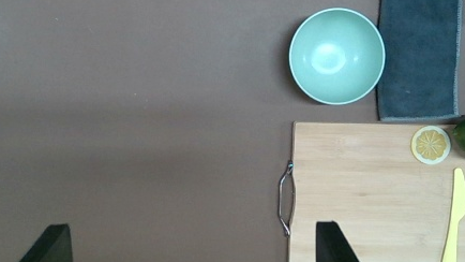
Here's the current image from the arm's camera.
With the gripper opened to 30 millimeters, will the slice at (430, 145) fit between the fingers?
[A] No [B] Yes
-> [A]
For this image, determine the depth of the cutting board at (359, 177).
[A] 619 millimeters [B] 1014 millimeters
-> [A]
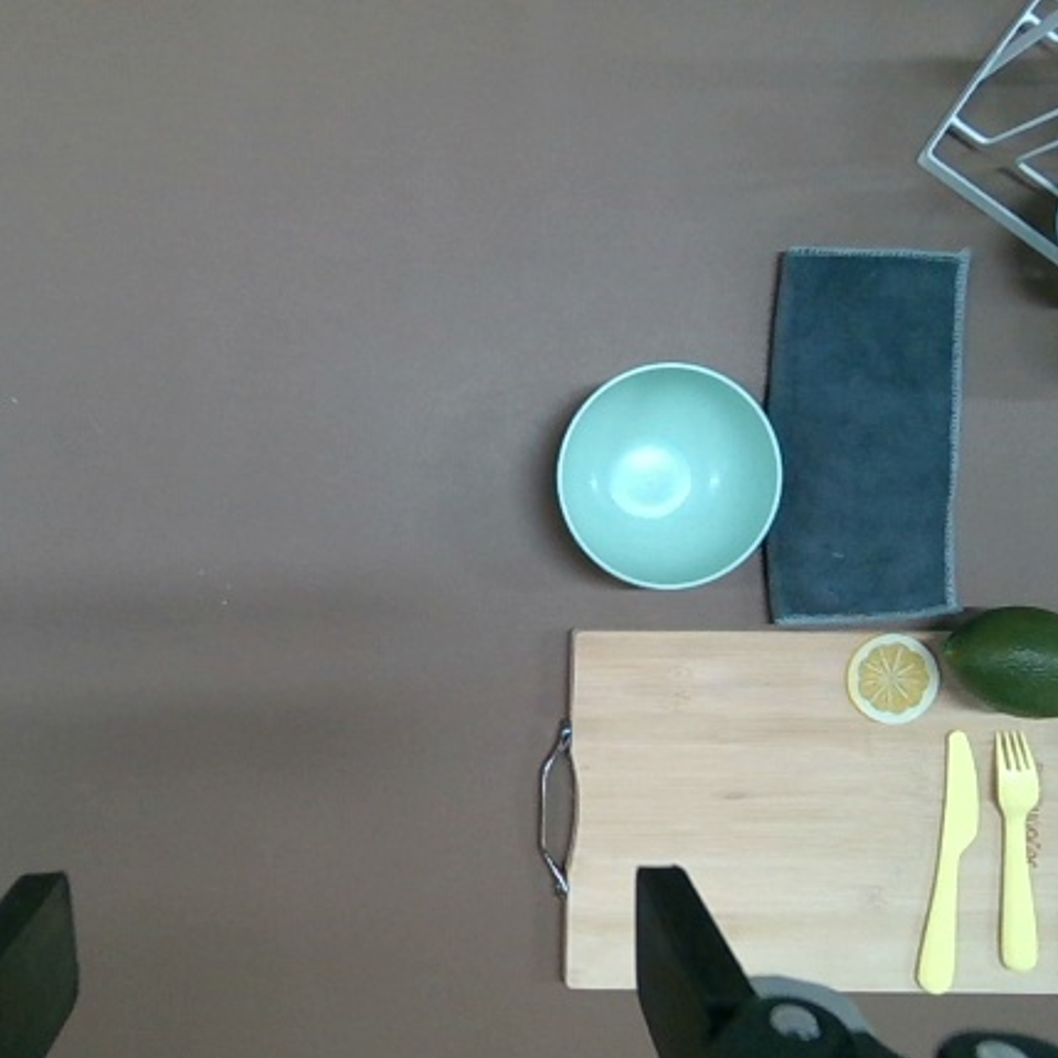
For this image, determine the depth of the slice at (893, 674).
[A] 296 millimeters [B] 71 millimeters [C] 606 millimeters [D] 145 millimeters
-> [C]
